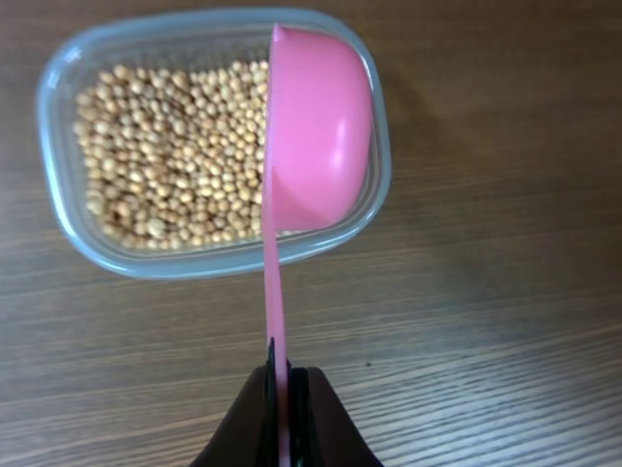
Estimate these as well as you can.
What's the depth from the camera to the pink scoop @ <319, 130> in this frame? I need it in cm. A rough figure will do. 10 centimetres from the camera.
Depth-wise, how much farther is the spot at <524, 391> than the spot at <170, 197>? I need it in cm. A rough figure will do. The spot at <524, 391> is farther by 10 centimetres.
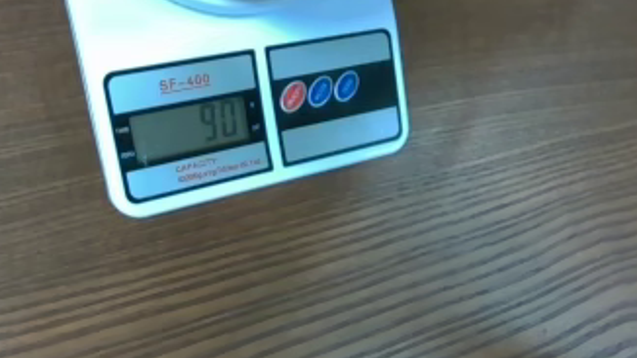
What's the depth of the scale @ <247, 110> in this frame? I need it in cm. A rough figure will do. 28 centimetres from the camera.
